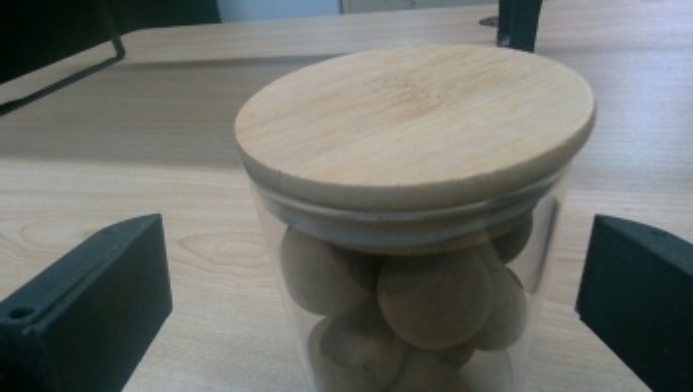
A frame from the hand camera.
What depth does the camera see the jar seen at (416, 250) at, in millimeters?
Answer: Depth: 65 mm.
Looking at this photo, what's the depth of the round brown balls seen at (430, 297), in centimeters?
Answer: I'd estimate 7.1 cm.
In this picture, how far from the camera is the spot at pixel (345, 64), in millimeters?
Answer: The depth is 103 mm.
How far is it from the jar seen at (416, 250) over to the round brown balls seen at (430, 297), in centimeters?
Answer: That's roughly 1.1 cm.
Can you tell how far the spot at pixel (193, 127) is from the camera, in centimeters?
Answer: 28.2 cm from the camera.
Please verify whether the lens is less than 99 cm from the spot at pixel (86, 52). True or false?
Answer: true
